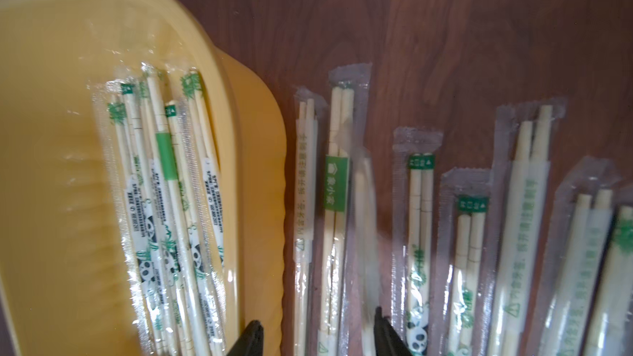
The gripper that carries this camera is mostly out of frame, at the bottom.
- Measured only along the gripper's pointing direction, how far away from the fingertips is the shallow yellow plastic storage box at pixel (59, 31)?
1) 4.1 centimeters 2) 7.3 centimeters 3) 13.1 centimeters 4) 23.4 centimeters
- 2
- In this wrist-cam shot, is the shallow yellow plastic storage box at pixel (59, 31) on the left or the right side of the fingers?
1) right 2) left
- 2
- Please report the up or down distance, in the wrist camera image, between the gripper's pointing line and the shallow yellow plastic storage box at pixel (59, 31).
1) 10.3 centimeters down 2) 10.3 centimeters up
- 2
